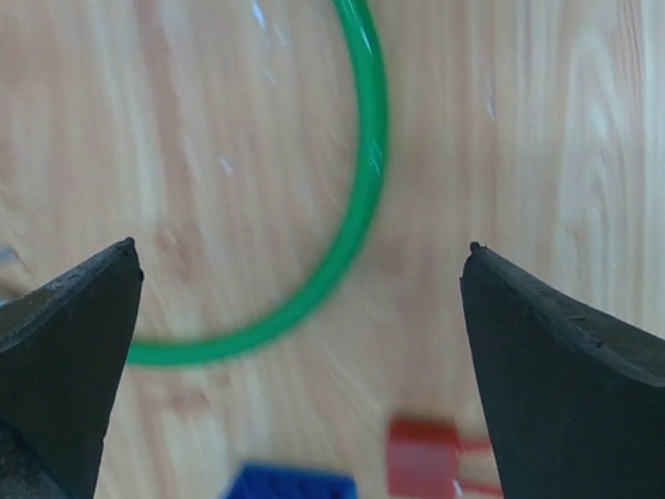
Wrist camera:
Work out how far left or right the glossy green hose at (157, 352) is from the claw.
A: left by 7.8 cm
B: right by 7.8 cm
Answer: A
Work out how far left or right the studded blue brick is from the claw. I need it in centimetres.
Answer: Left by 1.6 cm
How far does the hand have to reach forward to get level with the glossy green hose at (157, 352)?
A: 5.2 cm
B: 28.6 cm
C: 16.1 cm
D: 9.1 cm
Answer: A
